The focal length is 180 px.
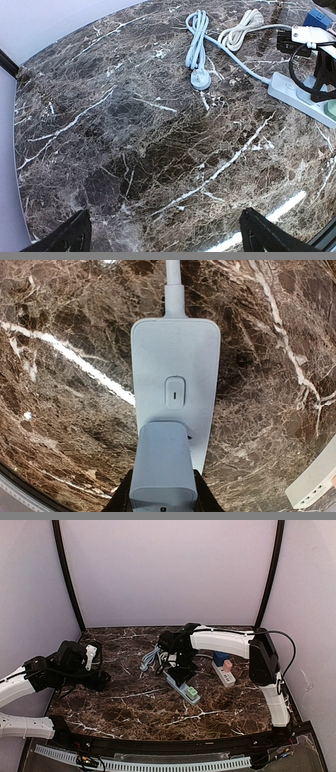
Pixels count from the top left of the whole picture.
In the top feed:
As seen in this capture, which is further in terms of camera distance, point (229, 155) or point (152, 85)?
point (152, 85)

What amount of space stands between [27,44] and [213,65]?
0.558 metres

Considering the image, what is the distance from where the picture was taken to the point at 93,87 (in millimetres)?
348

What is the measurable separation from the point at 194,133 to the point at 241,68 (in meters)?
0.171

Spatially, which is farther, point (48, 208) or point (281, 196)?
point (48, 208)

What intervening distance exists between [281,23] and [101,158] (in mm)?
566

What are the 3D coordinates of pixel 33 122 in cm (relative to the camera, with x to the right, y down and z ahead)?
(-30.0, -0.9, 33.8)

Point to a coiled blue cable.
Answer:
(197, 42)

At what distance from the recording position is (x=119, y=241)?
0.778 ft

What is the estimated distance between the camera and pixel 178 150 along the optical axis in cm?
28.2

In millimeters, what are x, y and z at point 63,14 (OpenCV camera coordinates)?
(-296, -330, 405)

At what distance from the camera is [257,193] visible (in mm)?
242

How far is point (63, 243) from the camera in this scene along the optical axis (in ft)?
0.197

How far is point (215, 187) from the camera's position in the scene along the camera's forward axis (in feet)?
0.836

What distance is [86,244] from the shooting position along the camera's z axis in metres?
0.081

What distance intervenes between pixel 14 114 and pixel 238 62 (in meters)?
0.540

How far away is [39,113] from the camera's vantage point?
0.344 metres

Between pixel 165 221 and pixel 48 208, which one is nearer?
pixel 165 221
